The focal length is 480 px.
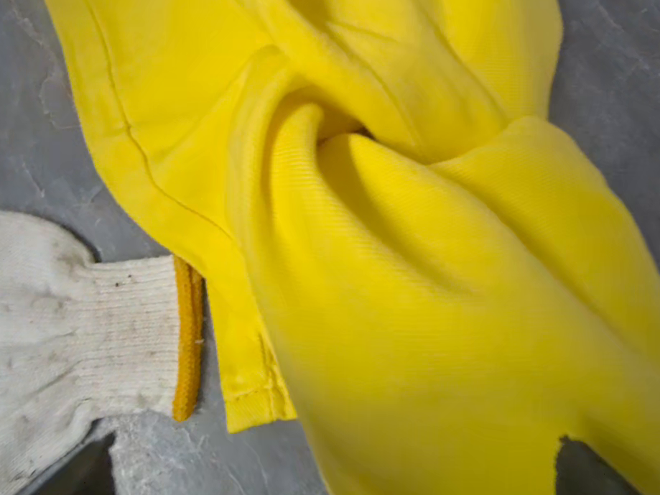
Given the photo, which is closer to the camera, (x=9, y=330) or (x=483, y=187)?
(x=483, y=187)

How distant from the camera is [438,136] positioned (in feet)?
0.578

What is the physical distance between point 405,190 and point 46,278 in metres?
0.178

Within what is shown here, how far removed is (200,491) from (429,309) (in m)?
0.145

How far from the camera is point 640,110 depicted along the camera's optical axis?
9.93 inches

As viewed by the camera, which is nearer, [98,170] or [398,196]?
[398,196]

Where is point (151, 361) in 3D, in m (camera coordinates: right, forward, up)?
(-0.079, 0.219, -0.046)

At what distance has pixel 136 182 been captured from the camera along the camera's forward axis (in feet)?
0.734

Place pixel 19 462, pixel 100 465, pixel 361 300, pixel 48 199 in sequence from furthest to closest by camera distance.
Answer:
pixel 48 199
pixel 19 462
pixel 361 300
pixel 100 465

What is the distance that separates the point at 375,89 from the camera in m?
0.157

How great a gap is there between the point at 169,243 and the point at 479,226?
0.471 feet

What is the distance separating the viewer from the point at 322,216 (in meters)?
0.139

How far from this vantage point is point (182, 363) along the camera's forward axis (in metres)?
0.217

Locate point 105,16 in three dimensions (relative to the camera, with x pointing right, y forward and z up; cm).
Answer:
(-11.6, 24.0, 11.2)

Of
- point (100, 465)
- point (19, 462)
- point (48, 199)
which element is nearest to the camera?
point (100, 465)

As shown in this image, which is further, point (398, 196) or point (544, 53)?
point (544, 53)

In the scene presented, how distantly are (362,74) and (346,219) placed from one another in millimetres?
49

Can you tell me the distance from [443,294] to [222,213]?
12.2 centimetres

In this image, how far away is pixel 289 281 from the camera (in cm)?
14.7

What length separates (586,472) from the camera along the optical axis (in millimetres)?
92

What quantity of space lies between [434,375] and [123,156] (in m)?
0.173

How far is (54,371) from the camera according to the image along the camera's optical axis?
21.7cm

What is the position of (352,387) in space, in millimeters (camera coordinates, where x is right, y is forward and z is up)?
(6, 144, -37)
